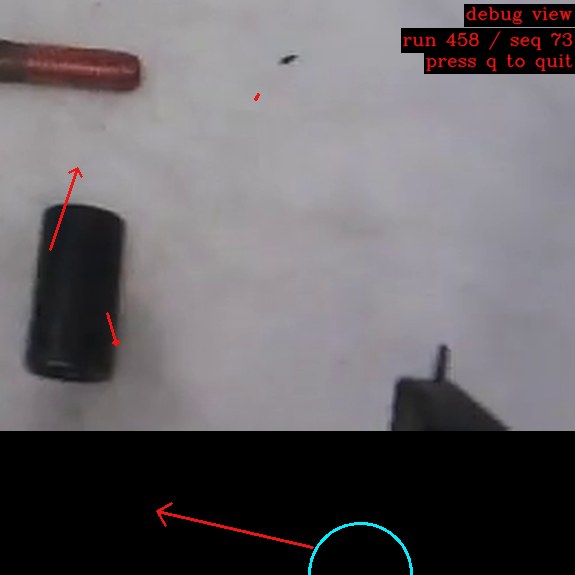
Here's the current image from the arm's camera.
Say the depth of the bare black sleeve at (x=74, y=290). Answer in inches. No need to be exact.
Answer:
8 inches
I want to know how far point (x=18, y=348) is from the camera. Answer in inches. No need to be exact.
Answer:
9 inches
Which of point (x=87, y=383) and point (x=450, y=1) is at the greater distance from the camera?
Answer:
point (x=450, y=1)
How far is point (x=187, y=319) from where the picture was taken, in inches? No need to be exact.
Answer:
9 inches
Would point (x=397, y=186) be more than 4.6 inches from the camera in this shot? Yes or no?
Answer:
yes
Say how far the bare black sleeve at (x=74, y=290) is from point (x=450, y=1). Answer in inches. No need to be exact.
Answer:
5 inches
